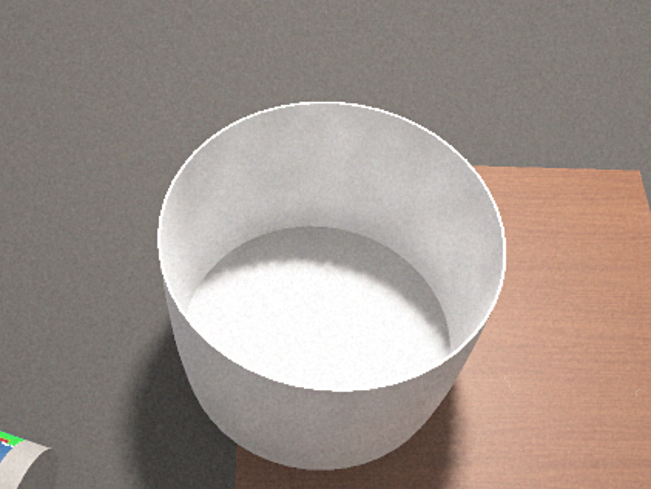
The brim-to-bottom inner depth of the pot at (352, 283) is 120 mm.
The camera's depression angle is 56 degrees.
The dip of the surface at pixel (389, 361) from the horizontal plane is 0 degrees.
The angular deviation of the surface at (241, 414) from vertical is 2 degrees.
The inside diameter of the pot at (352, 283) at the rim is 181 mm.
